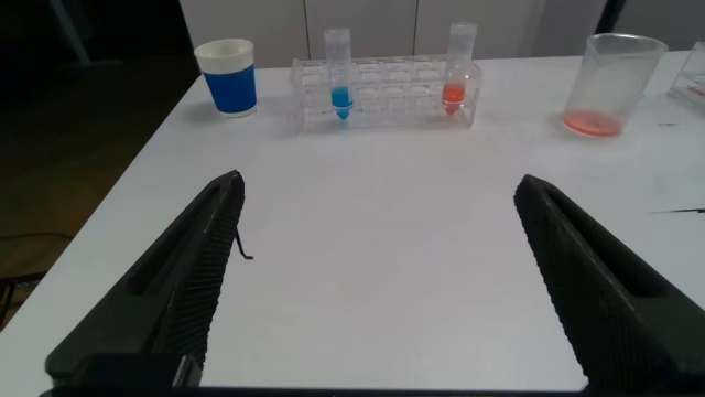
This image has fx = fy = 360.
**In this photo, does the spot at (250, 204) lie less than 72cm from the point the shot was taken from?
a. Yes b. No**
a. Yes

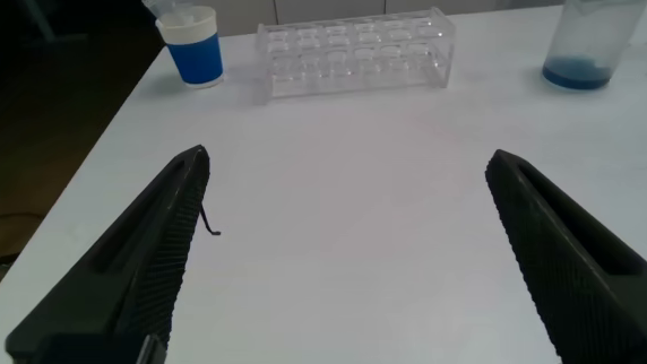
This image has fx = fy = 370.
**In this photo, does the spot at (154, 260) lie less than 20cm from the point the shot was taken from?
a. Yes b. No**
a. Yes

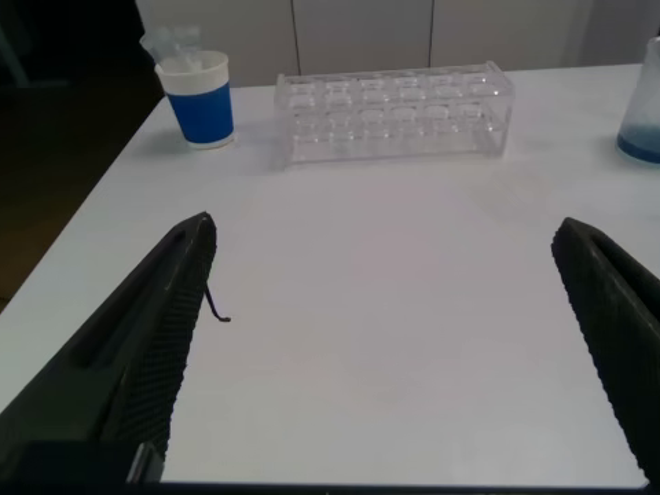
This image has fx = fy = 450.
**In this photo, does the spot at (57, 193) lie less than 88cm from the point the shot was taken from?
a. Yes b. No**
b. No

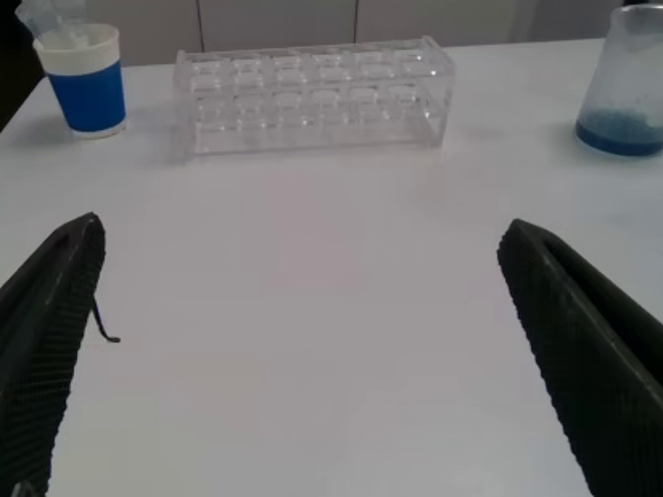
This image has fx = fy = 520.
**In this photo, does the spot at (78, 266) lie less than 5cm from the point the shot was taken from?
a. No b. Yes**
a. No

